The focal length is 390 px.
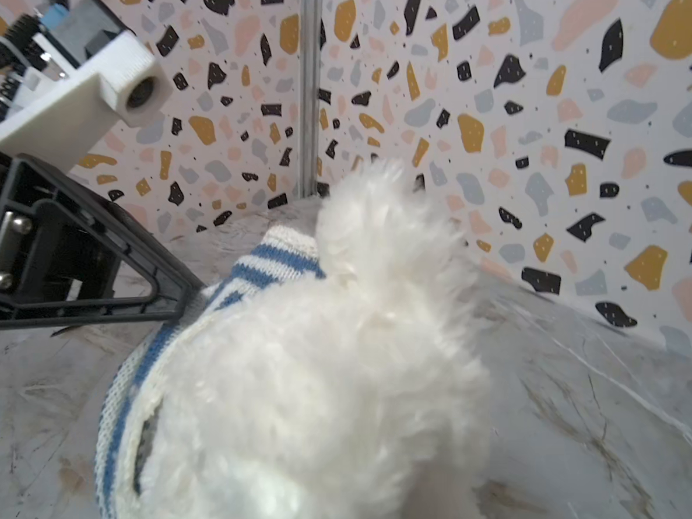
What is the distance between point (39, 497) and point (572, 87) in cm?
73.1

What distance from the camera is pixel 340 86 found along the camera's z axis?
825 mm

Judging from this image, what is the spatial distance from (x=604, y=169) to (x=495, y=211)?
0.490 feet

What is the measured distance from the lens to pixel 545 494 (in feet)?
1.163

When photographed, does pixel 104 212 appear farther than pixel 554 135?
No

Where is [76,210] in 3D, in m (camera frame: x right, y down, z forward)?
(-0.110, -0.019, 0.147)

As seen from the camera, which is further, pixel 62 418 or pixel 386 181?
pixel 62 418

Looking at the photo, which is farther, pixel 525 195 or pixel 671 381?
pixel 525 195

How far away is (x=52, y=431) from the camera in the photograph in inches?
13.60

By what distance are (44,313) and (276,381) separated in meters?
0.124

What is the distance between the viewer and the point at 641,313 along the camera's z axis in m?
0.581

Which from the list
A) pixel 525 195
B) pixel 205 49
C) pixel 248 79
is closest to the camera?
pixel 525 195

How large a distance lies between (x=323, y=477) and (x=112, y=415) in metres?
0.097

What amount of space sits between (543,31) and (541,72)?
47mm

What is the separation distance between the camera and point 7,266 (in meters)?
0.136

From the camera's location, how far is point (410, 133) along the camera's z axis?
746mm

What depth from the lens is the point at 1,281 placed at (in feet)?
0.438

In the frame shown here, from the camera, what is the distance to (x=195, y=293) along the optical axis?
0.160 metres

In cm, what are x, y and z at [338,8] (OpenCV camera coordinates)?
(-2.2, -44.6, 77.6)

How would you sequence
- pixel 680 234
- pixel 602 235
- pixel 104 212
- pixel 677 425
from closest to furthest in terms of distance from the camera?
1. pixel 104 212
2. pixel 677 425
3. pixel 680 234
4. pixel 602 235

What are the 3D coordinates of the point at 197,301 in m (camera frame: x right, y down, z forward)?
(-0.062, 0.016, 0.154)

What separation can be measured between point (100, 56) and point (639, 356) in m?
0.617

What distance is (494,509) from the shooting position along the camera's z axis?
338 mm
